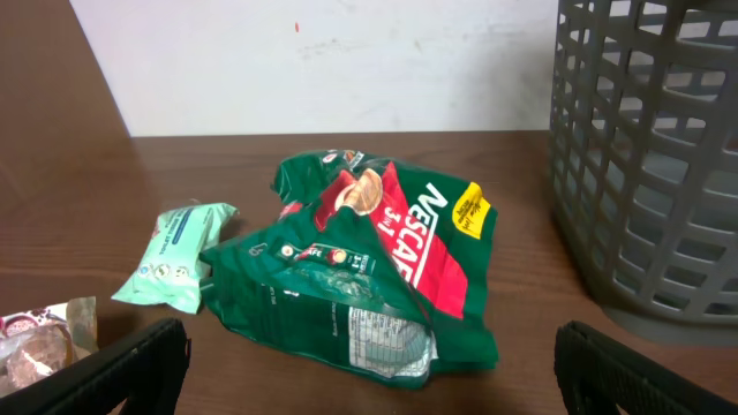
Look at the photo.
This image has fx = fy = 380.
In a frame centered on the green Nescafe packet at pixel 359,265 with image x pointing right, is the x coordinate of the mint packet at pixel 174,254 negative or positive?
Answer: negative
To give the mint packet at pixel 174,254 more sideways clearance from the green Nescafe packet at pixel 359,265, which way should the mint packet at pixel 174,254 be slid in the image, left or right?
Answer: left
